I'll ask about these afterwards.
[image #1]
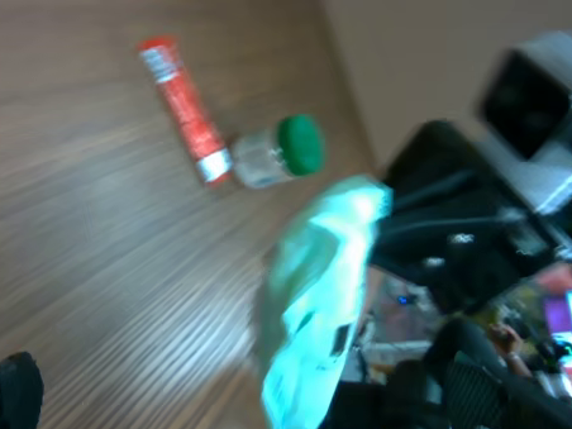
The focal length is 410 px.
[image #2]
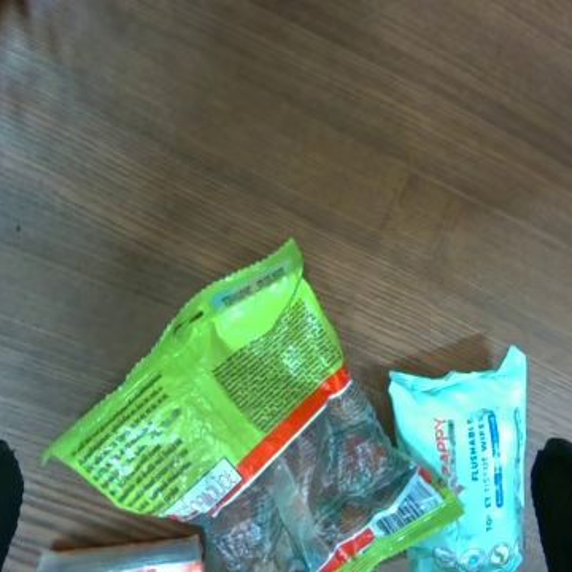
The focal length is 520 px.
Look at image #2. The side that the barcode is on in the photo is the right.
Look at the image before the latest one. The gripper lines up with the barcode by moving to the left.
